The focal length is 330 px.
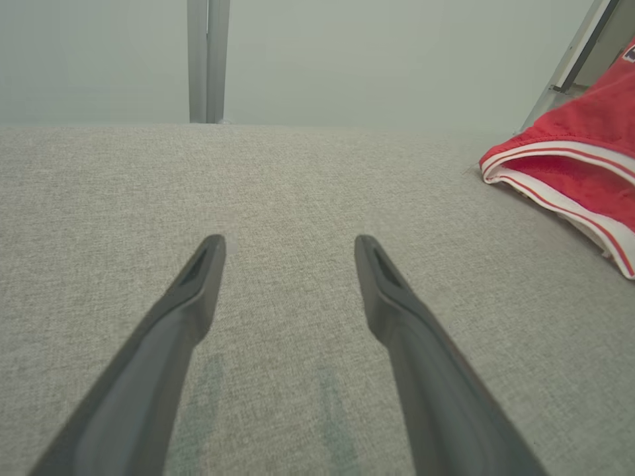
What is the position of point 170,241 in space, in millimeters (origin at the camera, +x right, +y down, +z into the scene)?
(-83, 2, 174)

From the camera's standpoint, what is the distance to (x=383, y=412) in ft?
0.45

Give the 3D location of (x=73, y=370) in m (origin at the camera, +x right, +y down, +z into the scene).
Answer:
(-0.094, 0.052, 0.114)

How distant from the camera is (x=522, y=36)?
0.84m

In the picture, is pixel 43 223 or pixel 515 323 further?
pixel 515 323

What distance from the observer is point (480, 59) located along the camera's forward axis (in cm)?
83.1

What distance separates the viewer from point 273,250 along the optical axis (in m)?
0.19

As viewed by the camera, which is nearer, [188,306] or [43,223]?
[188,306]

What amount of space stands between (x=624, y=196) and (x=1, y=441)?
16.28 inches

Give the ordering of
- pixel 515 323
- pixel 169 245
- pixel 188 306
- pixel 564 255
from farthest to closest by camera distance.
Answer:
pixel 564 255 > pixel 515 323 > pixel 169 245 > pixel 188 306

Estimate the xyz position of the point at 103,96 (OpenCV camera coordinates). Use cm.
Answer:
(-37.8, -25.3, 51.5)

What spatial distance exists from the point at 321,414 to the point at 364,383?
2.4 cm

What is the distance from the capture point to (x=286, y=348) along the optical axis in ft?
0.47

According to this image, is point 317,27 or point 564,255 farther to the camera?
point 317,27

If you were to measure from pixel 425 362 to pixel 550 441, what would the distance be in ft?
0.42

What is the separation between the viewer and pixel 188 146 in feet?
0.89

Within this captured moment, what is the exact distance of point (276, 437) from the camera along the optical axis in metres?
0.12

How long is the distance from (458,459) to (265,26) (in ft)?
2.25

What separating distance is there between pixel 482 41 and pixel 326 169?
773mm

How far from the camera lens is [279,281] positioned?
17.2cm

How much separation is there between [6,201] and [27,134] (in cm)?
11.5

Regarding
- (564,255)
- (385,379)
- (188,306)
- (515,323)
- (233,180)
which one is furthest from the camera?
(564,255)

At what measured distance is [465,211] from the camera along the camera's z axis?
0.28 metres
